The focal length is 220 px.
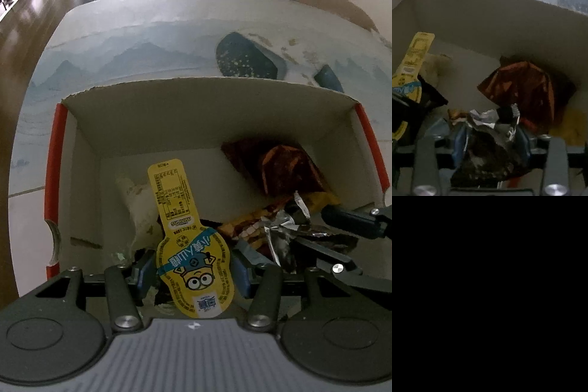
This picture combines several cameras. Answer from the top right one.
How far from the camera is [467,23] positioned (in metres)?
0.246

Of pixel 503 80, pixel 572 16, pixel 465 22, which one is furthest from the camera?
pixel 465 22

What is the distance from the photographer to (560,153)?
0.082 meters

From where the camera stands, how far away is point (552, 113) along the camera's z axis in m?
0.195

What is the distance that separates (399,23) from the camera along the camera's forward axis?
0.264 meters

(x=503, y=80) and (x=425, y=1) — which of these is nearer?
(x=503, y=80)

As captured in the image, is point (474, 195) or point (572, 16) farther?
point (572, 16)

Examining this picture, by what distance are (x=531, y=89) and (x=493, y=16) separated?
8.5 cm

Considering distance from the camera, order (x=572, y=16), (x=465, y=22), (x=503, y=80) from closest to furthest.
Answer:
(x=572, y=16)
(x=503, y=80)
(x=465, y=22)

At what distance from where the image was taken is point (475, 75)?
0.896ft

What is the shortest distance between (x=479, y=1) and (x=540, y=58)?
0.089 meters

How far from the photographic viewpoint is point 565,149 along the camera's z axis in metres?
0.085

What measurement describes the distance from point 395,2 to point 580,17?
0.722ft

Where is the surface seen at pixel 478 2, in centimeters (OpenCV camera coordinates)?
(-1.2, -9.8, 21.1)

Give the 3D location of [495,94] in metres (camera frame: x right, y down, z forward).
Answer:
(0.005, -0.003, 0.210)

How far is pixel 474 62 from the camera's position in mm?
280

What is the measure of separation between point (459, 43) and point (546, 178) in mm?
248

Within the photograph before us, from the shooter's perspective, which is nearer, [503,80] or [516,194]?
[516,194]

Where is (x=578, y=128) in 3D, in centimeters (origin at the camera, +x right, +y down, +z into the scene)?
(8.4, 3.0, 20.0)

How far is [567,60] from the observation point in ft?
0.698

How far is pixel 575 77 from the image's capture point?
226 mm

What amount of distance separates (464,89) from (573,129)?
0.136m

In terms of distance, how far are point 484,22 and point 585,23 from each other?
0.358ft
